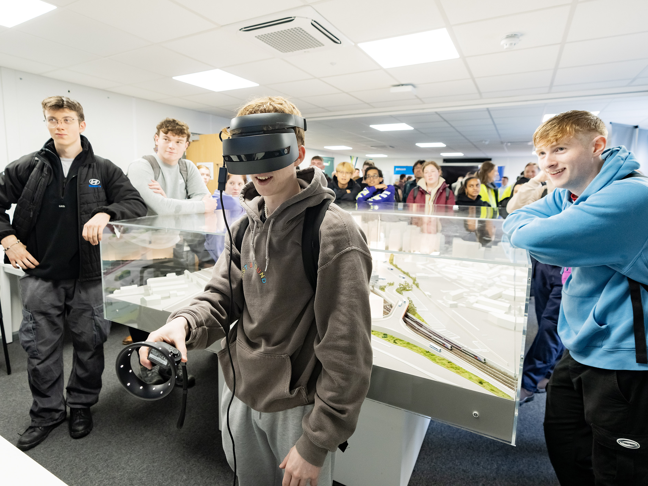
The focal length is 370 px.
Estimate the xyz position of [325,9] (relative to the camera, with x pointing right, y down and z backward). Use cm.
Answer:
(2, -179, -284)

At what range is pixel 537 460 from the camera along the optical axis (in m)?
2.04

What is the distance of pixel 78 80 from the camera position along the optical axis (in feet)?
16.7

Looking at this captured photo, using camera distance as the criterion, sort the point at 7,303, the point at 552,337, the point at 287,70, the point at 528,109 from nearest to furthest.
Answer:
the point at 552,337
the point at 7,303
the point at 287,70
the point at 528,109

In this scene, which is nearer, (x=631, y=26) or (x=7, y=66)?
(x=631, y=26)

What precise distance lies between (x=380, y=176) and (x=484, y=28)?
303 centimetres

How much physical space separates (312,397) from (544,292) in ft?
7.42

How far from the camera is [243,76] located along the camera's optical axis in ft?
15.7

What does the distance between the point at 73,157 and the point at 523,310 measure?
8.07 feet

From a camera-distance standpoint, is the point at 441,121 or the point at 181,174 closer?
the point at 181,174

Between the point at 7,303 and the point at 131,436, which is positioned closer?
the point at 131,436

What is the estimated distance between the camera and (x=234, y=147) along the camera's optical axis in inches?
35.1

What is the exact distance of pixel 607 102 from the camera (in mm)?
5343

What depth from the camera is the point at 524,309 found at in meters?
1.15

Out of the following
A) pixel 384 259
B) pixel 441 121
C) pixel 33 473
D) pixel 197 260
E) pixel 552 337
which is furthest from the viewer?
pixel 441 121

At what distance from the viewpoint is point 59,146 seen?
2.18 meters

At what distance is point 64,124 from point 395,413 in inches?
90.3

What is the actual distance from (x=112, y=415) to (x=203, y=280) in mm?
1210

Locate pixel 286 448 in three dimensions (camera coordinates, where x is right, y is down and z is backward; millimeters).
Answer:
(-100, 557, -1011)

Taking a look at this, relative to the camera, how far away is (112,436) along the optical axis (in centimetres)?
223

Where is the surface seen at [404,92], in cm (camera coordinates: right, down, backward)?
(116, -216, -530)

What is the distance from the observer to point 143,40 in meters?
3.60

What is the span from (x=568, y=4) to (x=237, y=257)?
10.0ft
